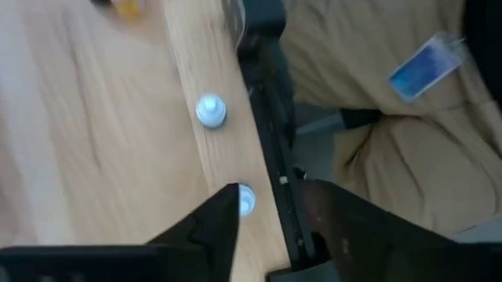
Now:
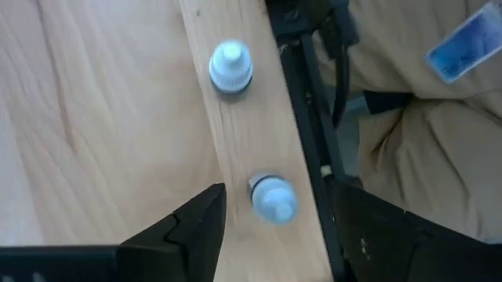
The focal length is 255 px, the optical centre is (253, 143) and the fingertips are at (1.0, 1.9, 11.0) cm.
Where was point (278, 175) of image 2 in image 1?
[247, 184]
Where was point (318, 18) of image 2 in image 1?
[272, 73]
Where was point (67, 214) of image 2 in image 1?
[92, 215]
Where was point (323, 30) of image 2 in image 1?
[276, 81]
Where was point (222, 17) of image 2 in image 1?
[206, 71]
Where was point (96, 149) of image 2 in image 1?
[115, 166]
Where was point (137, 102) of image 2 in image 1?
[145, 130]
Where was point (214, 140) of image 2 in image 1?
[201, 160]
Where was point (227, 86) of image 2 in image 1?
[209, 123]
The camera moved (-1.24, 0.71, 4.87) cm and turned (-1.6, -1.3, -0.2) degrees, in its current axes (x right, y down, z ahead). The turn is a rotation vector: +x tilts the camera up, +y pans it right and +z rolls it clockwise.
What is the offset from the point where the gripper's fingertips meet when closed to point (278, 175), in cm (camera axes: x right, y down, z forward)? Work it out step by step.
Same point in image 1: (247, 184)
Lens distortion: small
With the camera's turn undone = (247, 184) rotated by (1.6, 1.3, 0.2) degrees = (253, 177)
Parallax in x = 253 - 278 = -25 px
Pixels from centre = 253 - 253 = 0 px
Depth = (focal length * move right - pixels from centre * move ahead) / parallax = (255 * (-1.24) - 0 * 4.87) / (-25) = (-316.2 - 0) / (-25) = -316.2 / (-25) = 12.6 cm
Right of the camera = (x - centre x) * depth / focal length = (278 - 253) * 12.6 / 255 = 1.2 cm
Down from the camera = (y - centre y) * depth / focal length = (175 - 143) * 12.6 / 255 = 1.6 cm
Offset = (right, down, depth) - fingertips = (1.2, 1.6, 12.6) - (1.0, 1.9, 11.0) = (0.2, -0.3, 1.6) cm
Is that point where the fingertips would close? no
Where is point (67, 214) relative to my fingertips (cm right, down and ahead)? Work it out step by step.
Same point in image 1: (92, 215)
Lens distortion: small
With the camera's turn undone = (92, 215) rotated by (1.6, 1.3, 0.2) degrees = (101, 206)
Parallax in x = 101 - 67 = 34 px
Pixels from centre = 101 - 253 = -152 px
Depth = (focal length * move right - pixels from centre * move ahead) / parallax = (255 * (-1.24) - (-152) * 4.87) / 34 = (-316.2 - (-740.24)) / 34 = 424.04 / 34 = 12.5 cm
Right of the camera = (x - centre x) * depth / focal length = (67 - 253) * 12.5 / 255 = -9.1 cm
Down from the camera = (y - centre y) * depth / focal length = (214 - 143) * 12.5 / 255 = 3.5 cm
Offset = (right, down, depth) - fingertips = (-9.1, 3.5, 12.5) - (1.0, 1.9, 11.0) = (-10.1, 1.6, 1.5) cm
Is that point where the fingertips would close? no
